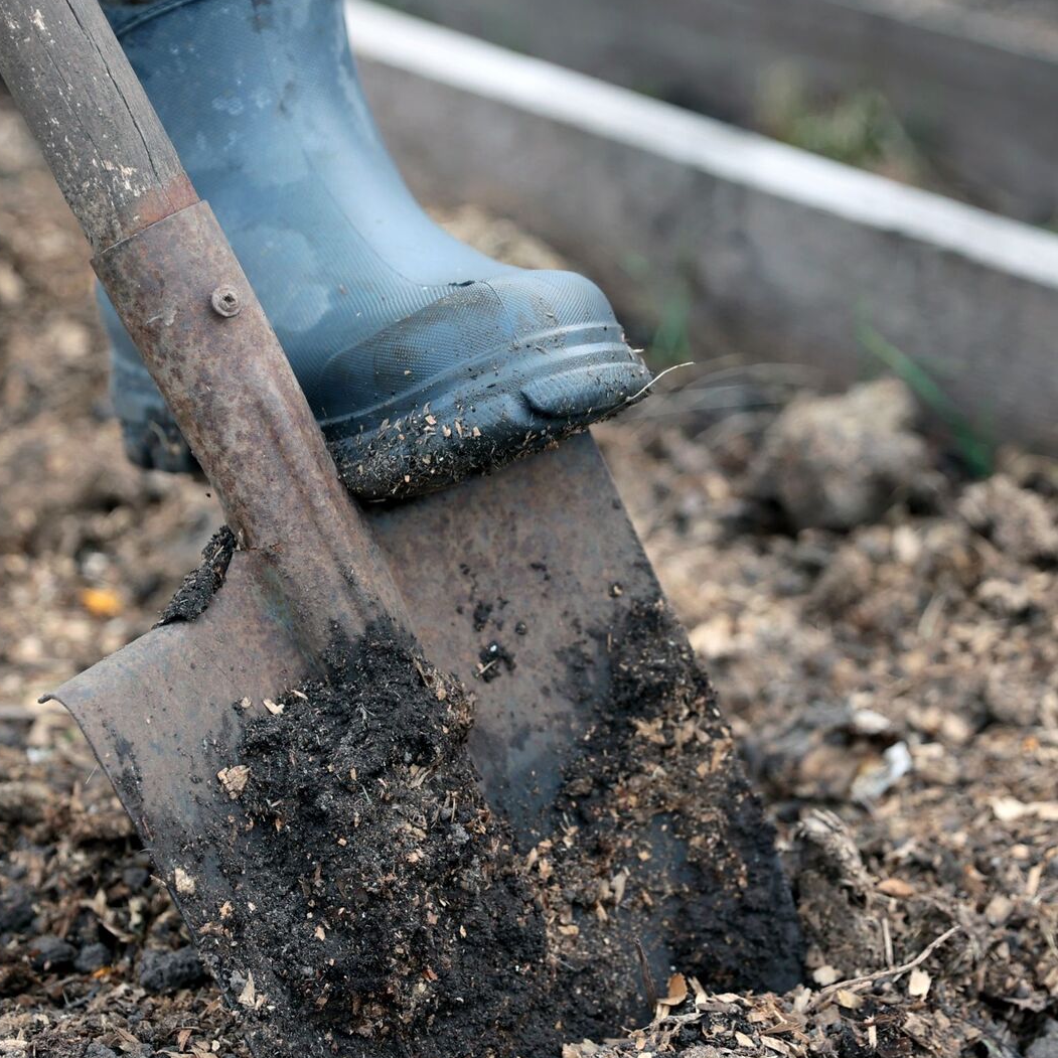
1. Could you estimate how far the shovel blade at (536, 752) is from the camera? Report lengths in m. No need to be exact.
Roughly 0.85 metres.
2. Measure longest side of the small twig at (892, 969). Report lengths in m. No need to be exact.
Roughly 0.05 metres.
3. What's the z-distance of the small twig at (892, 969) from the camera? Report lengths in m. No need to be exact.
Roughly 0.83 metres.
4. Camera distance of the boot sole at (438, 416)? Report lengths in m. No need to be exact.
Roughly 0.83 metres.
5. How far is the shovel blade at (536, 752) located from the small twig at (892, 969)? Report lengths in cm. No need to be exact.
Roughly 15 centimetres.
